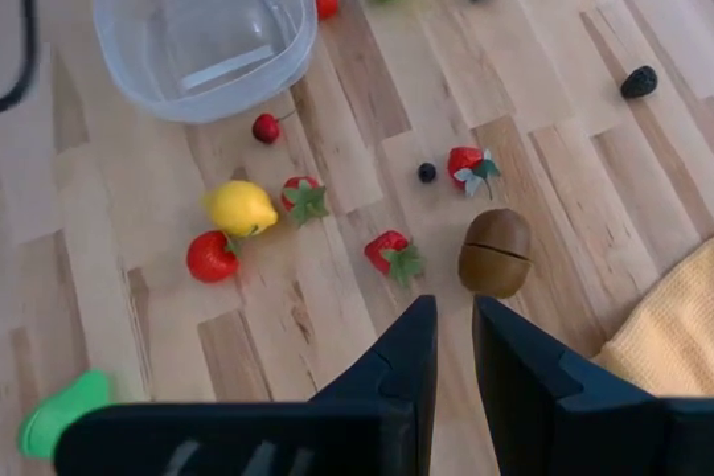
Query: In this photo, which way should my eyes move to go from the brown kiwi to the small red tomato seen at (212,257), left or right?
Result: left
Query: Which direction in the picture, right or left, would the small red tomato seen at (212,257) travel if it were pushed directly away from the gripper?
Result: left
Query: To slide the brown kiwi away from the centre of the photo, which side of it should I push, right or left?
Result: left
